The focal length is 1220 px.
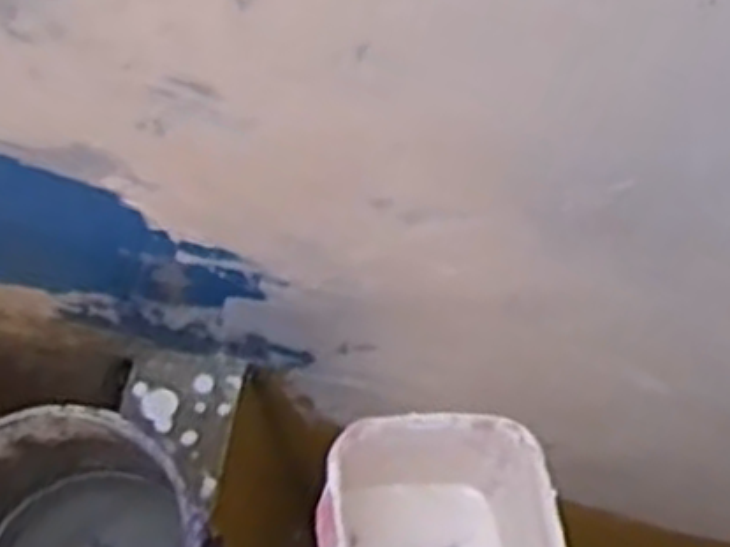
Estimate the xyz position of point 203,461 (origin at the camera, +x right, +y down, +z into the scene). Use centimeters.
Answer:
(-12.5, 14.6, 94.3)

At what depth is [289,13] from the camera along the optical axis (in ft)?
1.90

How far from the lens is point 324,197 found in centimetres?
72.9

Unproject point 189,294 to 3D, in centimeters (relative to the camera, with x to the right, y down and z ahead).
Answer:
(-12.7, 1.6, 88.6)

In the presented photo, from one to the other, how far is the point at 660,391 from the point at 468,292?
6.89 inches

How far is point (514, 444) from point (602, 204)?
158mm

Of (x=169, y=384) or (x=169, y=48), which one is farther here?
(x=169, y=384)

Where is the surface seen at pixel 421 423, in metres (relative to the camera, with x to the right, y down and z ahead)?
(0.028, 0.074, 0.601)

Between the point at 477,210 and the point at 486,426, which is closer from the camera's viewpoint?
the point at 486,426

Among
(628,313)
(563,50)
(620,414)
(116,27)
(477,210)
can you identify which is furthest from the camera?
(620,414)

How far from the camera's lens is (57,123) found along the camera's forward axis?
0.71 meters

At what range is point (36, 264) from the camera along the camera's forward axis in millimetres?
901

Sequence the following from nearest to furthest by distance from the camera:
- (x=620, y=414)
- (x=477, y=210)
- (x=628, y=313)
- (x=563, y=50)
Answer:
(x=563, y=50)
(x=477, y=210)
(x=628, y=313)
(x=620, y=414)

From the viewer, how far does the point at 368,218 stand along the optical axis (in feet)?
2.42

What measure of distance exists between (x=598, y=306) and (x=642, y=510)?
0.40m

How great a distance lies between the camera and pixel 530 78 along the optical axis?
0.59 metres

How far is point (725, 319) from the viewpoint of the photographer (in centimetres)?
77.4

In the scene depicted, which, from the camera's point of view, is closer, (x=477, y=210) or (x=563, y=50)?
(x=563, y=50)

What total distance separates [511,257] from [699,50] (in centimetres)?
25.8

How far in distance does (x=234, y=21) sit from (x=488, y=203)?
19.7 cm

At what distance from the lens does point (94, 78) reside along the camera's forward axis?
0.66 m

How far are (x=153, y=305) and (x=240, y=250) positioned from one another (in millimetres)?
142

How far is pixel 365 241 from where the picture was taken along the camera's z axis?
766 millimetres
